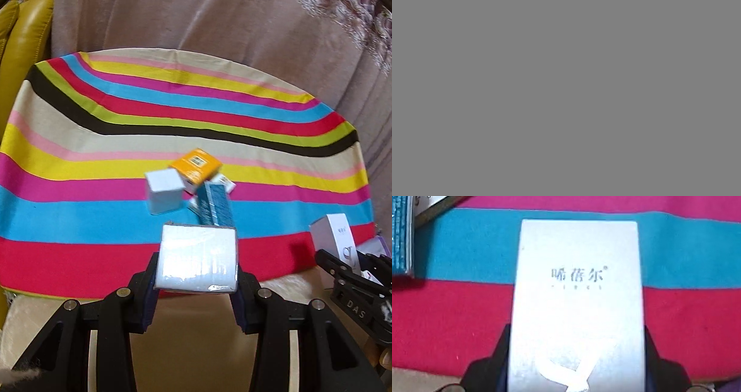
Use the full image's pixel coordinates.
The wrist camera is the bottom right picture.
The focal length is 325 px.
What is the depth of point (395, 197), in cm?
18.4
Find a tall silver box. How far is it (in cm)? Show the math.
Position in the image: (577, 320)
Edge pixels: (510, 344), (645, 345)
Size in the image = sqrt((645 - 510)^2 + (345 - 344)^2) = 135 px
Real size ≈ 4.1 cm
Depth = focal length * real size / size in the image = 325 * 4.1 / 135 = 9.9 cm
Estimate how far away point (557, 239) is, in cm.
11.0
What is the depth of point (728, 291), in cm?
21.1
